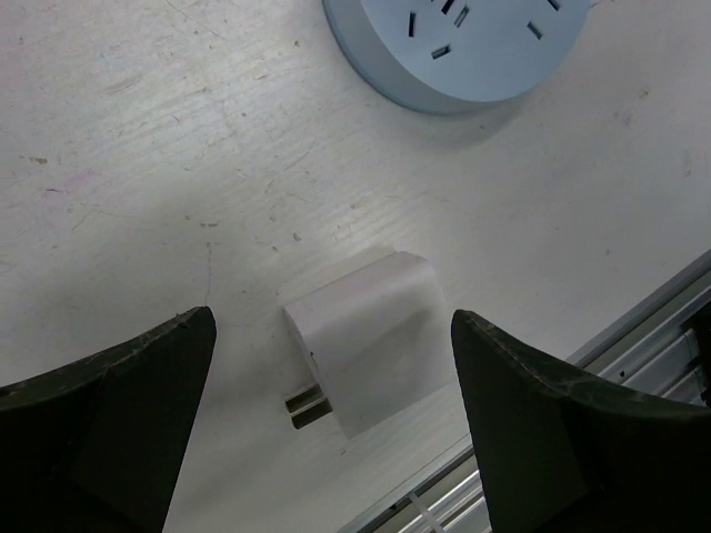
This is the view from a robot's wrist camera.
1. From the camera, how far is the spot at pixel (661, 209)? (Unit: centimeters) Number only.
23.7
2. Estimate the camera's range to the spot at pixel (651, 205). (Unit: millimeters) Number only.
235
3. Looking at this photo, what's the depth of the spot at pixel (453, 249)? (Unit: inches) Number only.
7.9
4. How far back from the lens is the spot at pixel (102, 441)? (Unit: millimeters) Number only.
85
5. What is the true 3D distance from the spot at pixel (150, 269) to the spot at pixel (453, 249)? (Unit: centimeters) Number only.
12.8
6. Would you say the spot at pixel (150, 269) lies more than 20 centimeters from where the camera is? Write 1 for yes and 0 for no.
0
